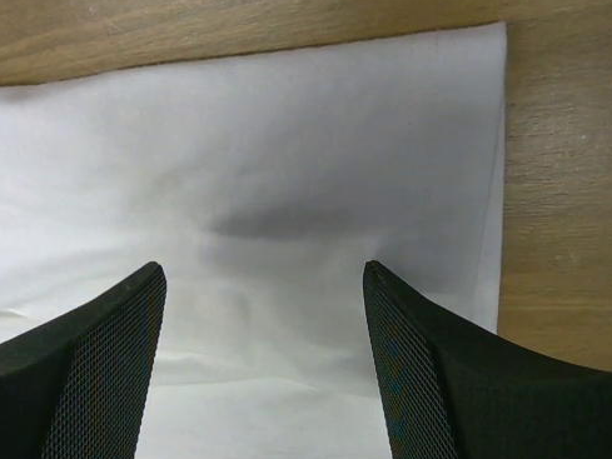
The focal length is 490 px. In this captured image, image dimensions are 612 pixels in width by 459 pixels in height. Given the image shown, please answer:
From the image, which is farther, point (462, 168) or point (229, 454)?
point (229, 454)

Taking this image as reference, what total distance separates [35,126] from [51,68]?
0.078 ft

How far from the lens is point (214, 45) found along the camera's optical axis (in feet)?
0.45

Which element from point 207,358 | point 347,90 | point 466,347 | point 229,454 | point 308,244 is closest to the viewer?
point 466,347

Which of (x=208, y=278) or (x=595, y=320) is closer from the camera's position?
(x=595, y=320)

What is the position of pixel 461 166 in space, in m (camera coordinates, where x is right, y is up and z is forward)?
(0.043, 0.018, 0.139)

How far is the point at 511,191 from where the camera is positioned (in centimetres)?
14.0

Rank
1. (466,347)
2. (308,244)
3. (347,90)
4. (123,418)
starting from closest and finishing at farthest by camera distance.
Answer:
(466,347) < (123,418) < (347,90) < (308,244)

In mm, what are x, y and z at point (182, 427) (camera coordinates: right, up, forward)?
(-58, -92, 229)

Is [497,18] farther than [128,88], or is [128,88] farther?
[128,88]

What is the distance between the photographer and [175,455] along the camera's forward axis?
0.24 metres

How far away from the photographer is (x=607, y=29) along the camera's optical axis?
11.5 centimetres

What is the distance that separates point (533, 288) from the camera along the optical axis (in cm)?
15.3

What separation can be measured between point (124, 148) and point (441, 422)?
13.0cm

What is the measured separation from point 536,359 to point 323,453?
0.525 ft

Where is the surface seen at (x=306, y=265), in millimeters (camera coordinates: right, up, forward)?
(0, -12, 168)

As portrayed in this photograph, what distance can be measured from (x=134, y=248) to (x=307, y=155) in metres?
0.08

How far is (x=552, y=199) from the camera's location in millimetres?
138

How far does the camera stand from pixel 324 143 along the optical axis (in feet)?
0.47

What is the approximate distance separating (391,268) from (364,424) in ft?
0.25

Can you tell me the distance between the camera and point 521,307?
157mm

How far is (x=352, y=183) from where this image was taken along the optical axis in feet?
0.49

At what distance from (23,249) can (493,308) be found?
0.590 ft
